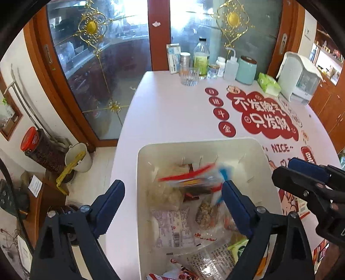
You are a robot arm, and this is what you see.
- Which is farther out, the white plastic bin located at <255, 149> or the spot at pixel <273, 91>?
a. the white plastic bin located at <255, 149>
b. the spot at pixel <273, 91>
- b
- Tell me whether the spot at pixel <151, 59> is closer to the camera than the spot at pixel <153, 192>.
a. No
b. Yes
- a
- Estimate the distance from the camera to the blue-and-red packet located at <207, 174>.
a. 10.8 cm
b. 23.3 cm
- b
